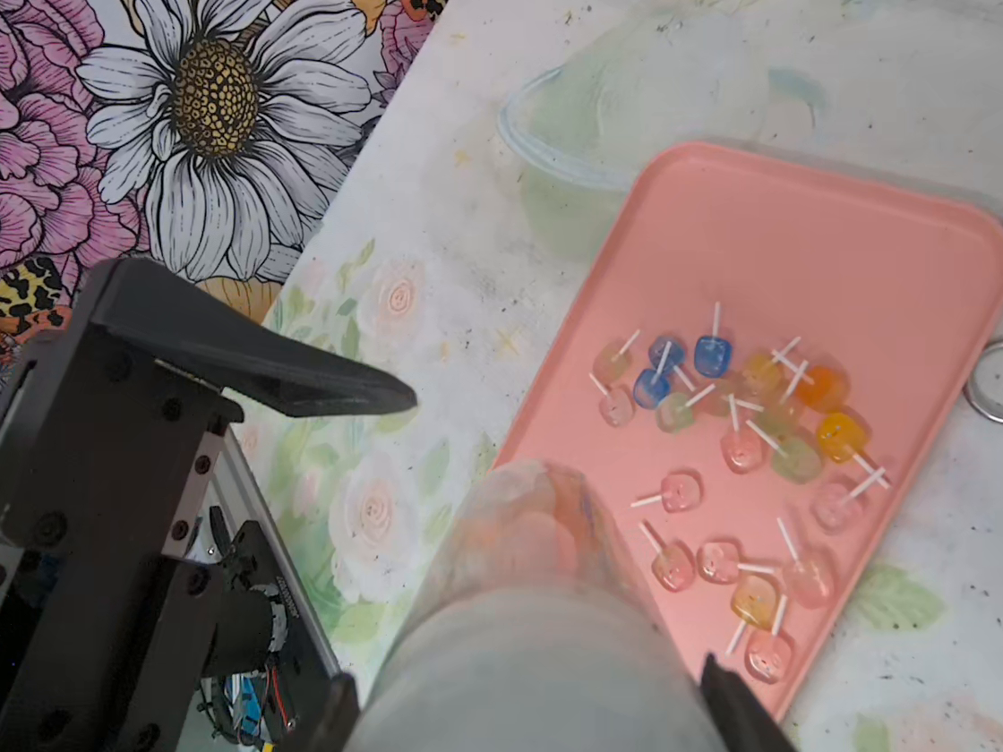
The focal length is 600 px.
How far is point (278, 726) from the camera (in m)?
0.482
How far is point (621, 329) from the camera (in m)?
0.411
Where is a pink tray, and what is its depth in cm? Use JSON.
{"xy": [808, 229], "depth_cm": 35.6}
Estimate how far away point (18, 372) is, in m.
0.160
